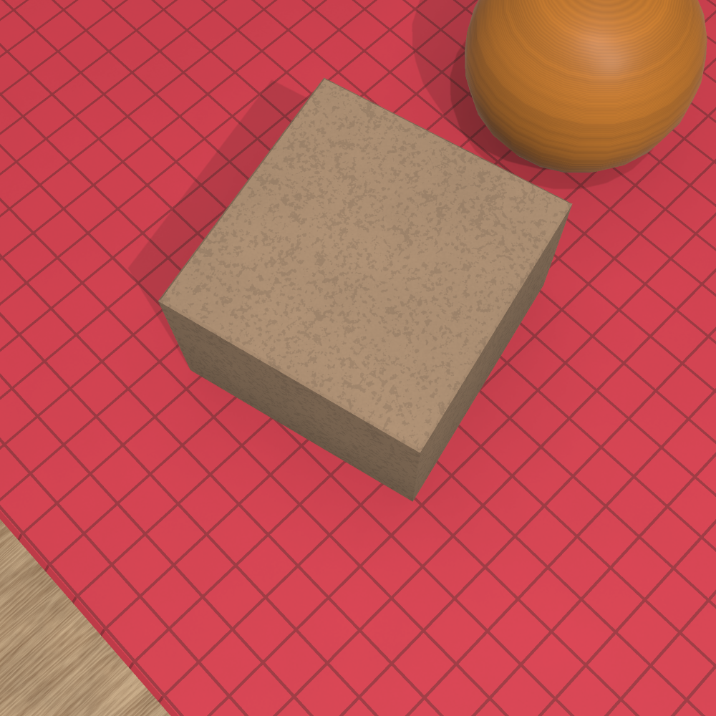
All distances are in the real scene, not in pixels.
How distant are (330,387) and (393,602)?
81 mm

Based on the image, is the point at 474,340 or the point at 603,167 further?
the point at 603,167

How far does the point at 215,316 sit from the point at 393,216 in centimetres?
6.2

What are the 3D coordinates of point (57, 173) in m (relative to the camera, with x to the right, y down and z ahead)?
(-0.113, -0.069, 0.393)

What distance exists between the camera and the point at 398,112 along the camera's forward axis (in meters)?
0.40

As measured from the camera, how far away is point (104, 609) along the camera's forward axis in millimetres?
335

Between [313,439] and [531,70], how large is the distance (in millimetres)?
139

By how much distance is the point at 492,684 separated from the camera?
0.33 meters

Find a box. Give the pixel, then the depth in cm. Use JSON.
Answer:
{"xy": [365, 284], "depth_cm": 30.9}

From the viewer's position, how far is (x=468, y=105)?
0.40m

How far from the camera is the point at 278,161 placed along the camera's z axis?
0.32m

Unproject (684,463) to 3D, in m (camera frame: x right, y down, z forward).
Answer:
(0.109, 0.035, 0.349)

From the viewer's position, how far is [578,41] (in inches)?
12.84

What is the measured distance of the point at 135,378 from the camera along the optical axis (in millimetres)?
363

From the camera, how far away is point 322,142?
12.86 inches

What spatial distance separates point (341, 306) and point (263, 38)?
0.16 meters

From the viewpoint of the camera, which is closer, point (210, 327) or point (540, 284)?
point (210, 327)
